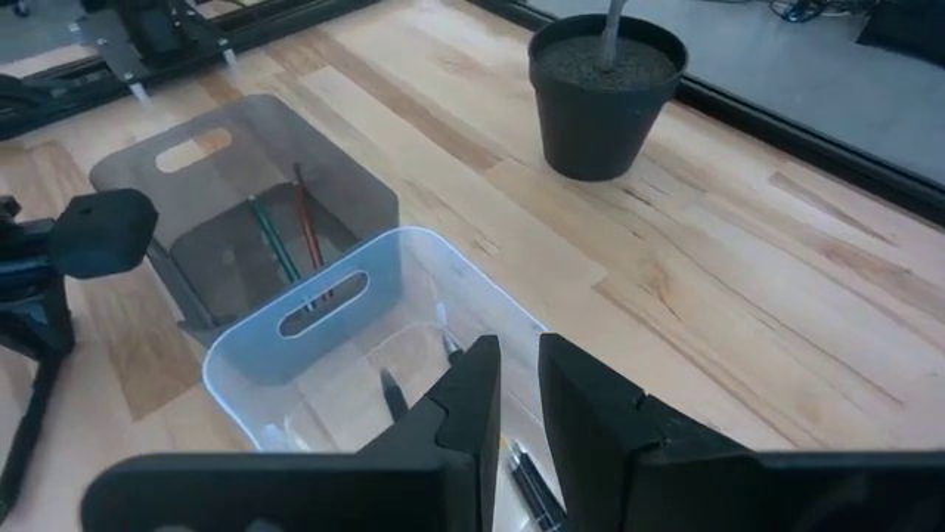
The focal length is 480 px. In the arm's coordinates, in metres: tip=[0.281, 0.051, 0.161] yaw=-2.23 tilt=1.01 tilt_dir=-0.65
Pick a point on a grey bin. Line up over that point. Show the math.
Grey bin: pixel (222, 163)
Where the gripper would land: (499, 513)
Offset right in the picture ≈ -0.220 m
Offset up in the picture ≈ 0.252 m
Picture right, in the arm's axes = (cos(yaw), sin(yaw)) = (cos(-2.23), sin(-2.23)) = (-0.612, -0.790)
Picture up, in the arm's axes = (-sin(yaw), cos(yaw)) = (0.790, -0.612)
Move = offset right × picture right + offset up × picture up = -0.220 × (-0.612, -0.790) + 0.252 × (0.790, -0.612) = (0.334, 0.020) m
Target = tip + move = (0.281, 0.051) + (0.334, 0.020) = (0.615, 0.071) m
Distance to move = √(0.334² + 0.020²) = 0.335 m
Lined up before the move (within 0.02 m)? 0.335 ≥ 0.02, so no
